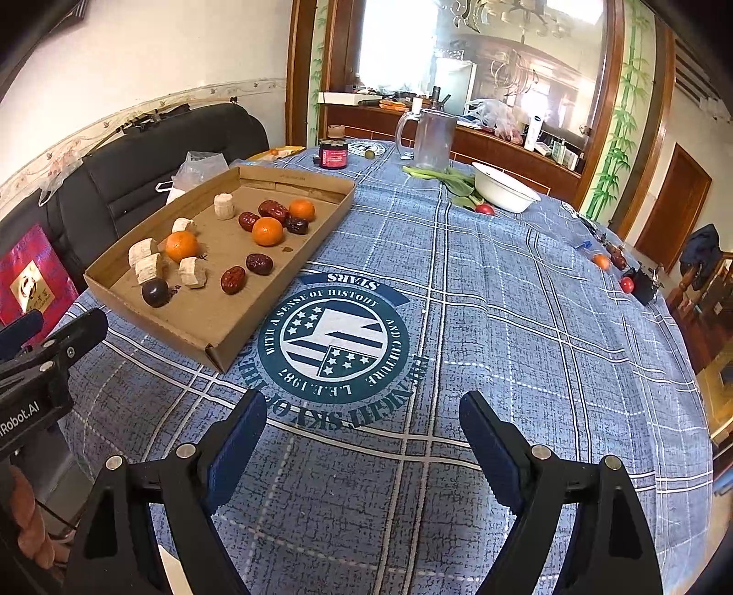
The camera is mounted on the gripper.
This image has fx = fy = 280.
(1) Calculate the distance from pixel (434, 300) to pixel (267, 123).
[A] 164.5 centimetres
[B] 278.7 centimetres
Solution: A
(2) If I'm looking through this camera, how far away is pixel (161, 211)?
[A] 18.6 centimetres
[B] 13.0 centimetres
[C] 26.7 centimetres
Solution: C
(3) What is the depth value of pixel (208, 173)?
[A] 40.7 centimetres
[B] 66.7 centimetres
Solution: B
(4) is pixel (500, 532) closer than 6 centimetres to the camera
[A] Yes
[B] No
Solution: B
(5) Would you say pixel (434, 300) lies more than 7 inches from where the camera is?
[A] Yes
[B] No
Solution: A
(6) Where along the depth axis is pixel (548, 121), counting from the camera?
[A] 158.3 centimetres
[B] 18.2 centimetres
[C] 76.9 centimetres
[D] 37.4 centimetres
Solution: C
